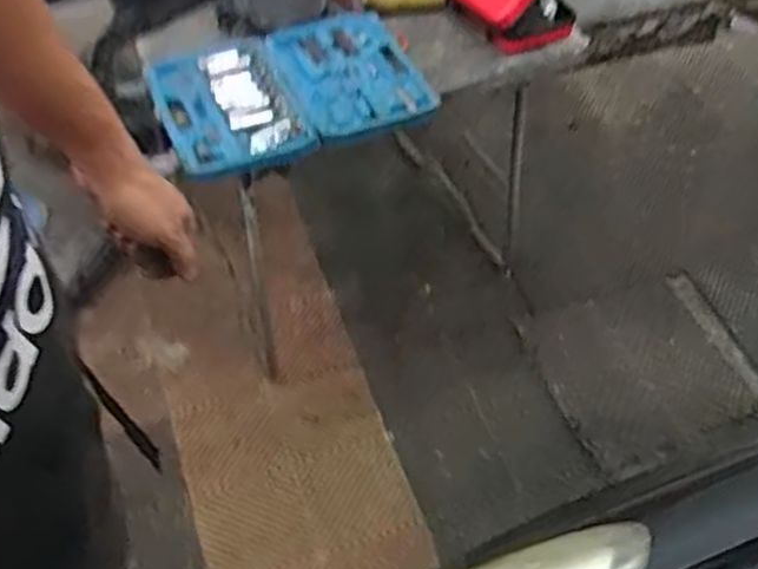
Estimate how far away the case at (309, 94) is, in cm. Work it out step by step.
Opposite edges: (162, 129), (409, 59)
Physical size: about 39.4 cm
Apparent size = sqrt((409 - 162)^2 + (129 - 59)^2) = 257 px
Focal length: about 800 px
Distance = focal length * physical size / apparent size = 800 * 39.4 / 257 = 122.6 cm
